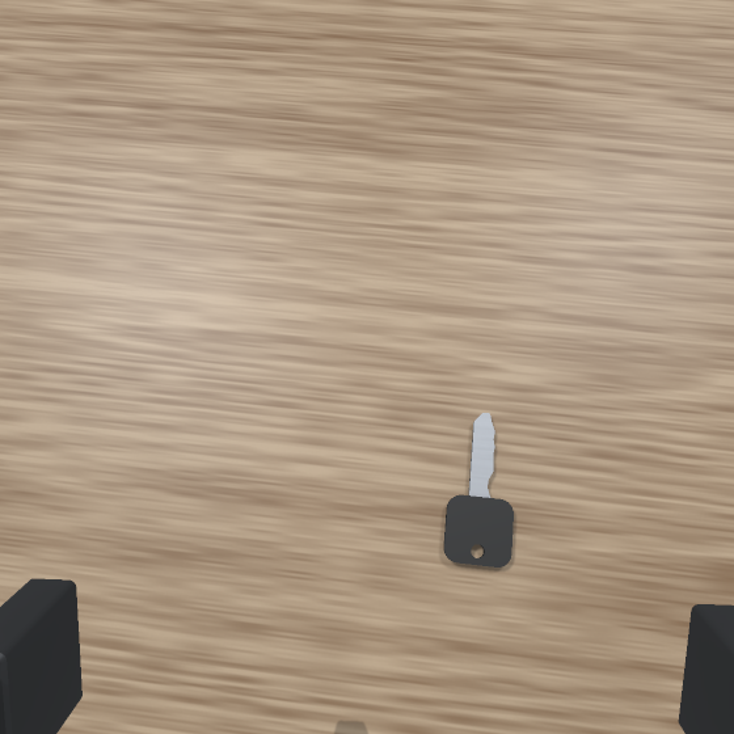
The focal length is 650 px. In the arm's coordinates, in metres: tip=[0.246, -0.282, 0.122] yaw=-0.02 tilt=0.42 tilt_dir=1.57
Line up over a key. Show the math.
Key: at (480, 509)
Going straight down, the gripper lands at: (383, 596)
Gap right in the picture: about 0.027 m
Gap up in the picture: about 0.026 m
Picture right, in the arm's axes = (cos(yaw), sin(yaw)) = (cos(-0.02), sin(-0.02)) = (1.000, -0.020)
Picture up, in the arm's axes = (-sin(yaw), cos(yaw)) = (0.020, 1.000)
Move = gap right * picture right + gap up * picture up = 0.027 * (1.000, -0.020) + 0.026 * (0.020, 1.000) = (0.028, 0.025) m
Goal = tip + move = (0.246, -0.282) + (0.028, 0.025) = (0.274, -0.257) m
Distance to move = sqrt(0.028^2 + 0.025^2) = 0.038 m
Already lined up (within 0.02 m)? 0.038 >= 0.02, so no
